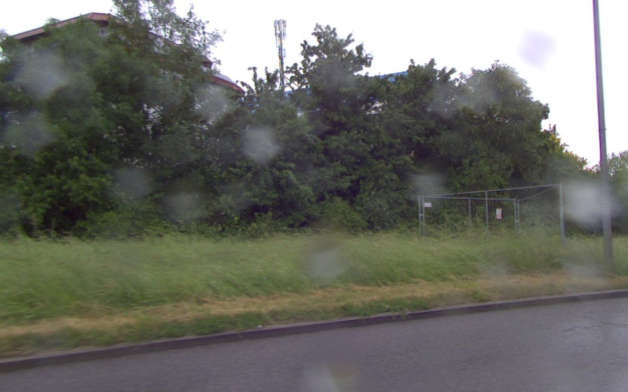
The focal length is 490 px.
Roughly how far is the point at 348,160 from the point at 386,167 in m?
1.95

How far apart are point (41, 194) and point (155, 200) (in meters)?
4.74

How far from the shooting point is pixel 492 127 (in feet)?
84.2

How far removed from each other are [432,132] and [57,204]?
1842 cm

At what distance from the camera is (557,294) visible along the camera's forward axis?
8.04m

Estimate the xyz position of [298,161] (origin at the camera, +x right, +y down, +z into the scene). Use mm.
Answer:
(-694, -1534, 22700)

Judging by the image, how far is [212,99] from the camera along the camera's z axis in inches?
862

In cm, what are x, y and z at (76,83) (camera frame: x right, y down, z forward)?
(-828, -376, 1731)

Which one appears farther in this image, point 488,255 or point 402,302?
point 488,255

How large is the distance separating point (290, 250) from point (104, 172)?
35.9ft

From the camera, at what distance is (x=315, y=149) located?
24817 millimetres

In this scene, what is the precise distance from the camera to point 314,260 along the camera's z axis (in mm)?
7901

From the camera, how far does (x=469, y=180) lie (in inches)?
976

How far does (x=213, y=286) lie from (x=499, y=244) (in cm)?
603

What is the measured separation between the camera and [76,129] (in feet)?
58.6

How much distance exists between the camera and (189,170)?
64.6ft

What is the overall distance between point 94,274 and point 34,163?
12.3 metres

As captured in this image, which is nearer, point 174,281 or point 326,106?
point 174,281

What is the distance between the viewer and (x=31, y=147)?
56.0ft

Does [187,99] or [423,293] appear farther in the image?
[187,99]

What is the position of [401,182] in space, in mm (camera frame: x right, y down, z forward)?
(4458, -646, 24636)

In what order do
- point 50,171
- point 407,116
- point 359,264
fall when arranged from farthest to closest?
point 407,116, point 50,171, point 359,264

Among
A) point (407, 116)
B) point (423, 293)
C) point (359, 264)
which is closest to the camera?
point (423, 293)
